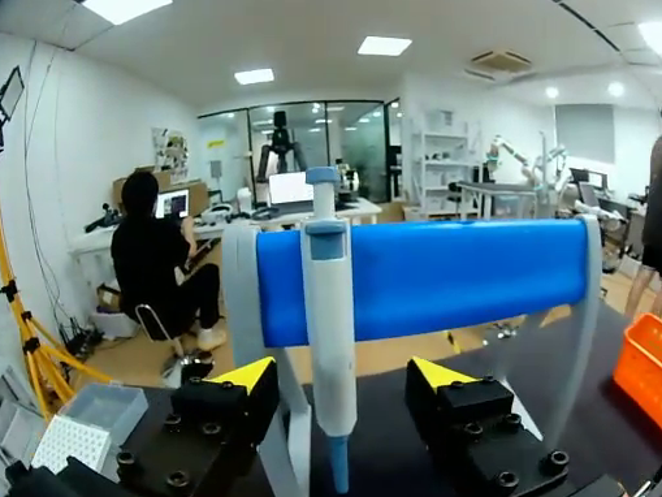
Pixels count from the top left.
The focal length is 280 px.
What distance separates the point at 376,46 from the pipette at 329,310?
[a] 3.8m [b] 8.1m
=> [a] 3.8m
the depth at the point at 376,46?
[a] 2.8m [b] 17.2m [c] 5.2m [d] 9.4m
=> [a] 2.8m
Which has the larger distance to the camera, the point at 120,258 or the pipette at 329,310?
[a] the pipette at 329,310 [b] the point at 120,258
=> [b] the point at 120,258
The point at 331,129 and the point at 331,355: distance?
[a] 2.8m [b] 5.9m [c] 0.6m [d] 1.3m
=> [b] 5.9m
